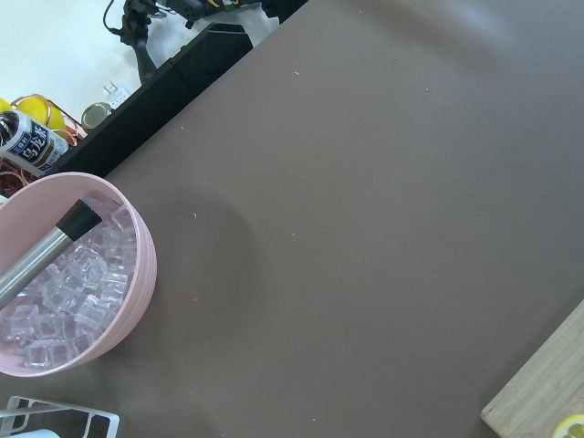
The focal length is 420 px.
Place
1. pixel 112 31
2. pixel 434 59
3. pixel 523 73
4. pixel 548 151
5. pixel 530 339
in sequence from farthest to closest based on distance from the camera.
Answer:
pixel 112 31 > pixel 434 59 > pixel 523 73 > pixel 548 151 > pixel 530 339

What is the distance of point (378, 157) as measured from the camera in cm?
47.0

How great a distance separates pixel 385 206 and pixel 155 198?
0.274 meters

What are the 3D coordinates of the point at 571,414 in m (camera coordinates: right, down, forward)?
(0.225, 0.156, 0.340)

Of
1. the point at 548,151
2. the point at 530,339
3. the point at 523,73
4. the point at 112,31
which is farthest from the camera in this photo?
the point at 112,31

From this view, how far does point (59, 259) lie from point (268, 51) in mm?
353

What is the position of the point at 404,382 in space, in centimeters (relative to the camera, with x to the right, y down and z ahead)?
(10.3, 14.8, 39.0)

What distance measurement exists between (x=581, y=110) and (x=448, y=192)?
0.162 meters

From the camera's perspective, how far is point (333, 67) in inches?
20.54

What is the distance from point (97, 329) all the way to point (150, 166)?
0.218m

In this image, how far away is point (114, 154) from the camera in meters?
0.537

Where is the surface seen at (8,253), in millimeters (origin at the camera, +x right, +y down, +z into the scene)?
(-292, 33, 436)

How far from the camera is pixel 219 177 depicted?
19.95 inches

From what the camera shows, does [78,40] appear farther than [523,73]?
Yes

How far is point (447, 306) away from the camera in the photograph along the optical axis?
1.325ft

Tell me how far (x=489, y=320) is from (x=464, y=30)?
334 millimetres

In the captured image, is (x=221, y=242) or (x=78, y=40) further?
(x=78, y=40)

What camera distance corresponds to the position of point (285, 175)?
0.488 m

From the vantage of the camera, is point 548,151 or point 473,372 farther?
point 548,151

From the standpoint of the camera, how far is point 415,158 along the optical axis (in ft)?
1.509

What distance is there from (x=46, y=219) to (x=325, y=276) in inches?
11.89

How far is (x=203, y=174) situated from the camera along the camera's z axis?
1.681 ft

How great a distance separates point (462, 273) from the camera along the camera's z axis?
41.1 centimetres
